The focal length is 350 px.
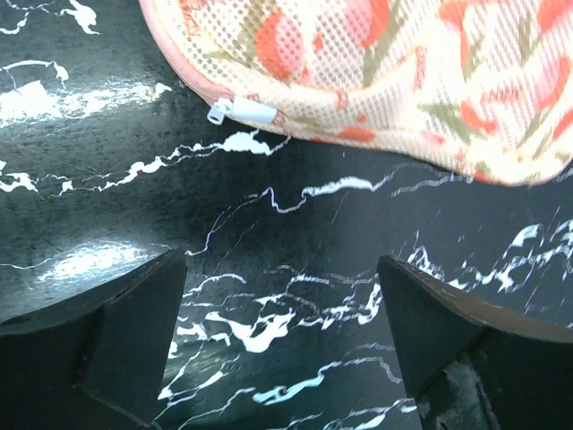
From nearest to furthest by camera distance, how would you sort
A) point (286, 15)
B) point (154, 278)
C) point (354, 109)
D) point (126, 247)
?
point (154, 278) < point (286, 15) < point (354, 109) < point (126, 247)

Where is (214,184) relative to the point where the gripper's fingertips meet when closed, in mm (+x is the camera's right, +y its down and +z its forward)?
(-41, -39, 56)

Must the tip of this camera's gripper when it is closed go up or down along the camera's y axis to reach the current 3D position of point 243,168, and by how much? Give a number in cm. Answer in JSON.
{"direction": "up", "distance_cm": 4.9}

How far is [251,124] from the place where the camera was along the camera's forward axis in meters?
0.19

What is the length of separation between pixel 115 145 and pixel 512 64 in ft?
0.72

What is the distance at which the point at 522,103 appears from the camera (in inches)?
7.82

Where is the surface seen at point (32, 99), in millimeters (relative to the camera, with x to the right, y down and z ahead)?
(-127, -59, 172)

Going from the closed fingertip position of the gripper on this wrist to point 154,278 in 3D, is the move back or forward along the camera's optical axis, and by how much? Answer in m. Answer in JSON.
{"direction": "back", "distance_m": 0.036}

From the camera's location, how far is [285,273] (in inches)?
9.04

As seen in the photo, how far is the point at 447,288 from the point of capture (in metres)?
0.11

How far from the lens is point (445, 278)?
0.27m

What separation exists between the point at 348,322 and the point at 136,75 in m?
0.21

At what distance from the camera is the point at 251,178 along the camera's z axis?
0.688 ft

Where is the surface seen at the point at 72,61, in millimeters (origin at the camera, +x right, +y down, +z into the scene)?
(-108, -79, 173)

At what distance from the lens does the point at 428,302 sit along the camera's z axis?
3.97 inches

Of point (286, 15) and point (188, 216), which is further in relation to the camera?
point (188, 216)

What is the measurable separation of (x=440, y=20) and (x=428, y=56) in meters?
0.02

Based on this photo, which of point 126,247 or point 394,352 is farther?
point 394,352

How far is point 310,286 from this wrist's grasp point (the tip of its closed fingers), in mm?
93

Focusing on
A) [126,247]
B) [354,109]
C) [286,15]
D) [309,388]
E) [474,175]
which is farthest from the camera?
[309,388]

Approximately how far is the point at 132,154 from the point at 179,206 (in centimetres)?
3.8

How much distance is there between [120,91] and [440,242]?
9.05 inches

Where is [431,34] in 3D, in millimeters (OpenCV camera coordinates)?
(75, -96, 181)

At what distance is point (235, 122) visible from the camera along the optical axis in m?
0.20

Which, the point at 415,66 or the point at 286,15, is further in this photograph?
the point at 415,66

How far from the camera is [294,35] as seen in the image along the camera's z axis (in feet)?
0.52

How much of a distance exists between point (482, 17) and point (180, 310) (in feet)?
0.78
